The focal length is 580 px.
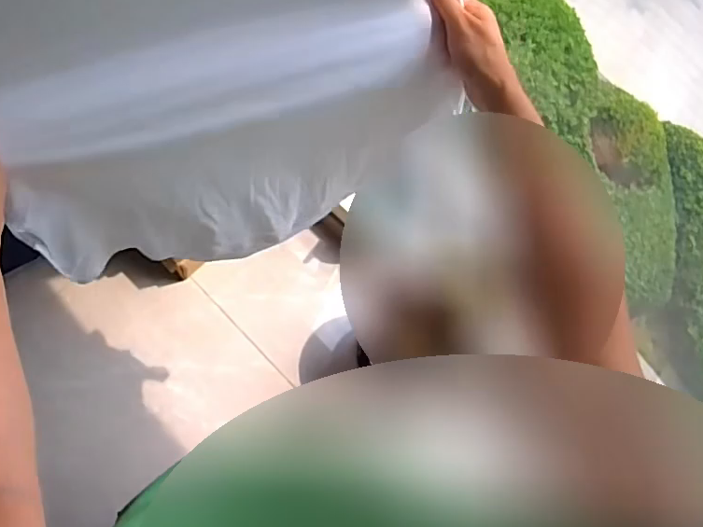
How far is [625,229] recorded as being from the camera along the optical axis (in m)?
4.609

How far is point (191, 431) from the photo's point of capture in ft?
4.117

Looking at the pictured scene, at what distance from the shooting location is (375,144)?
0.583m

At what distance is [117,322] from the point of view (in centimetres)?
130.8

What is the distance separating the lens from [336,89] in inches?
19.04

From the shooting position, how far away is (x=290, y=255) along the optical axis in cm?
148.7

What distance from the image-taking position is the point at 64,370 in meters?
1.178

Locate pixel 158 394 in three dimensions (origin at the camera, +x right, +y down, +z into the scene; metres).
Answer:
(-0.438, 0.314, 1.273)

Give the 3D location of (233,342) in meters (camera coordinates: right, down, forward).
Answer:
(-0.282, 0.194, 1.370)

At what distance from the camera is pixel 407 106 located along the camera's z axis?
54.8 cm

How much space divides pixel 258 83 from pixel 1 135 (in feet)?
0.698

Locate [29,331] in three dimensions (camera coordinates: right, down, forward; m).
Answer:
(-0.736, 0.175, 1.183)

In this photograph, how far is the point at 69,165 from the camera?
0.428m
